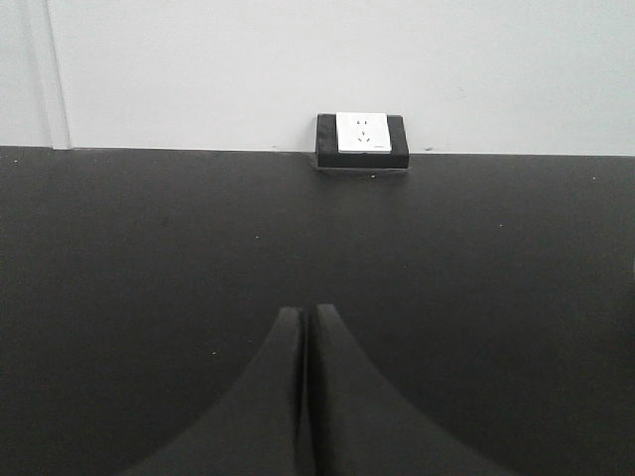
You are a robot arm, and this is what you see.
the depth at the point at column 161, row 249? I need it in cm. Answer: About 50.9 cm
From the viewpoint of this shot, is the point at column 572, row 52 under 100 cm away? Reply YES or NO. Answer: YES
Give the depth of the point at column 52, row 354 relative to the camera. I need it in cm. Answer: About 35.7 cm
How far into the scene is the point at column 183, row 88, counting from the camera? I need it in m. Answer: About 0.806 m
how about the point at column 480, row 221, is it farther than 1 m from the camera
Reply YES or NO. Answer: NO
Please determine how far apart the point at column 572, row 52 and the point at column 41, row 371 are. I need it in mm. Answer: About 857 mm
